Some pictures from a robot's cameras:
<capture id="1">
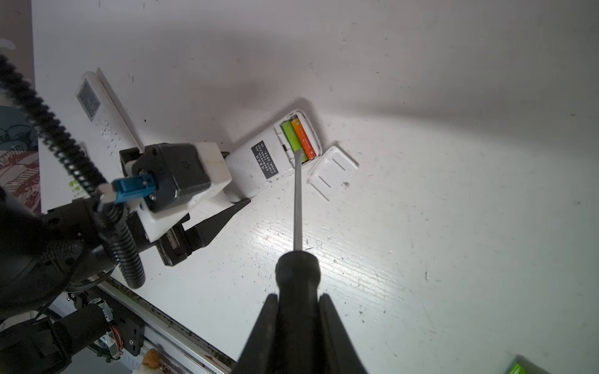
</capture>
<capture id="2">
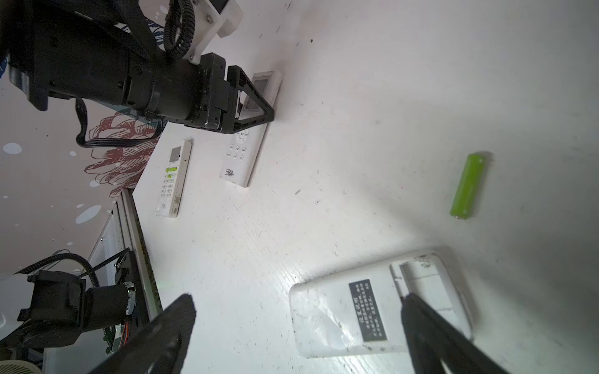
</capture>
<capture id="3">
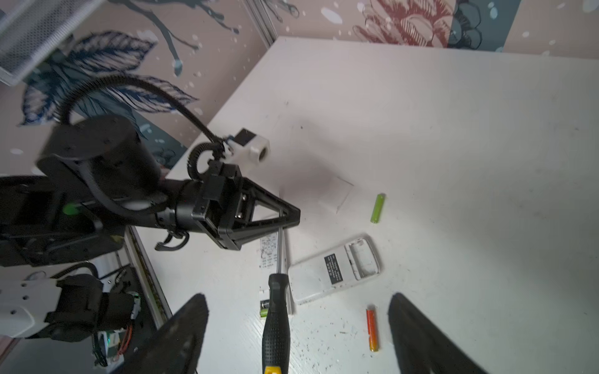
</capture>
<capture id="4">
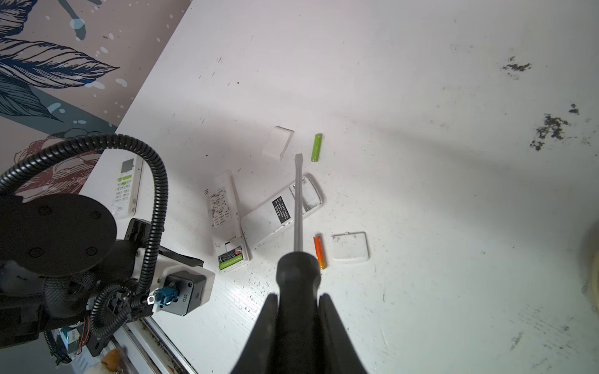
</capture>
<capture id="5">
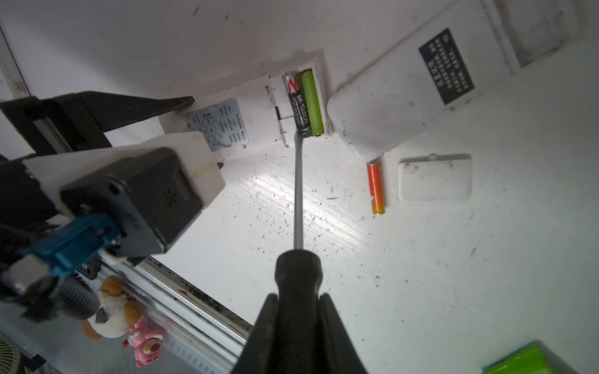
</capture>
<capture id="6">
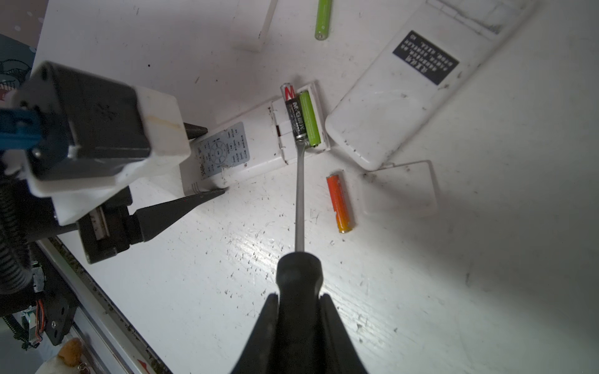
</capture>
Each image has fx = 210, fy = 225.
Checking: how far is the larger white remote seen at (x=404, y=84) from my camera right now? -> about 14.0 cm
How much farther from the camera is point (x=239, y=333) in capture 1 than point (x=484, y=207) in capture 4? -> 5.1 cm
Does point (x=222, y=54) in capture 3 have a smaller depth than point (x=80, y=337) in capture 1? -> nope
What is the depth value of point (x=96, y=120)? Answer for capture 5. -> about 12.1 cm
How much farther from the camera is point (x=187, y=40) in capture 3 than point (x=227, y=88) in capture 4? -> 12.8 cm
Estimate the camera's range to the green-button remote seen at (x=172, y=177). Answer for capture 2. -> about 38.8 cm
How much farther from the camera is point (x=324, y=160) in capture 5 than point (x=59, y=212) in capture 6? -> 6.5 cm
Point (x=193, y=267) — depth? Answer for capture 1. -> about 32.0 cm
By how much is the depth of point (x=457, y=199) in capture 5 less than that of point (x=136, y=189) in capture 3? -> 4.1 cm
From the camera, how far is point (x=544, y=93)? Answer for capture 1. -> about 16.1 cm
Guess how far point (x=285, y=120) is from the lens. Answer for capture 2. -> about 27.3 cm
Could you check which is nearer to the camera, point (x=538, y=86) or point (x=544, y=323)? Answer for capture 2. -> point (x=544, y=323)
